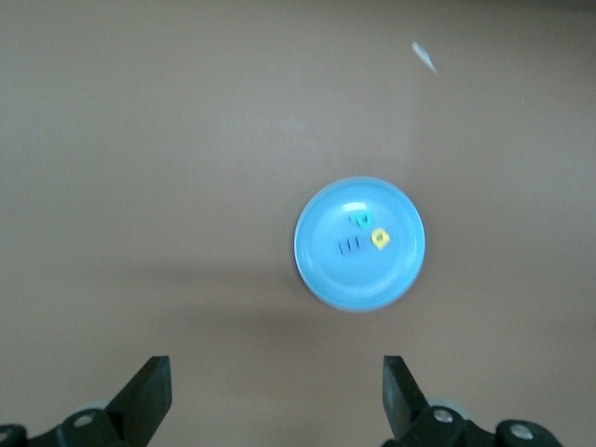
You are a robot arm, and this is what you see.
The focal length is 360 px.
For my lab report, what is the width of the blue plate? Give it in inches. Approx. 7.7 inches.
what depth is the blue plate at
Give it in inches. Approx. 21.8 inches.
